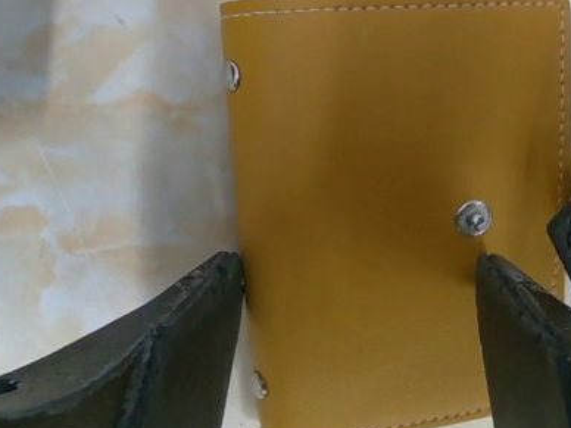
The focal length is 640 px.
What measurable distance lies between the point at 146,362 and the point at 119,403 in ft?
0.034

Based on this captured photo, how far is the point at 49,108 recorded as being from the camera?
0.455ft

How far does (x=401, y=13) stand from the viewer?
133 mm

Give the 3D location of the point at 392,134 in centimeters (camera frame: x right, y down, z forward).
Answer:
(2.4, -1.8, 13.9)

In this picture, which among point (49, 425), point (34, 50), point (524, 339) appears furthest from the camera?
point (34, 50)

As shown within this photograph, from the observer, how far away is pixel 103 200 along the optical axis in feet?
0.477

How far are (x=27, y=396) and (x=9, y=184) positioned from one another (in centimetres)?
7.5

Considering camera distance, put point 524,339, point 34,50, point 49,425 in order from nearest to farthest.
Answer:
point 49,425 → point 524,339 → point 34,50

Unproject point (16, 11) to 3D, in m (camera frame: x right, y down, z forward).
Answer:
(-0.054, -0.042, 0.134)

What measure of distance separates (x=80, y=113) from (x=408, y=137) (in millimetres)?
71

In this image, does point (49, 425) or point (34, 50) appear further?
point (34, 50)

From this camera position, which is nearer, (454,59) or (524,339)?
(524,339)

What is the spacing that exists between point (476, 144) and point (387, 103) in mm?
24

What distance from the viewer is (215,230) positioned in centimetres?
15.4

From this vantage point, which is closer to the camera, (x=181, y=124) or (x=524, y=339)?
(x=524, y=339)

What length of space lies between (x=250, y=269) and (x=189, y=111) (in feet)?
0.127

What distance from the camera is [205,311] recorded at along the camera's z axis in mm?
121

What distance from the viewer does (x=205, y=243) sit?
0.505ft

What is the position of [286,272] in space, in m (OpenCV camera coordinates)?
(0.001, 0.013, 0.143)

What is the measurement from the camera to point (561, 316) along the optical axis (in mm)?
101

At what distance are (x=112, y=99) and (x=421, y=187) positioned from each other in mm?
71

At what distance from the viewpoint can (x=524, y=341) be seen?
102mm

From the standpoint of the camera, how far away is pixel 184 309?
0.365 feet
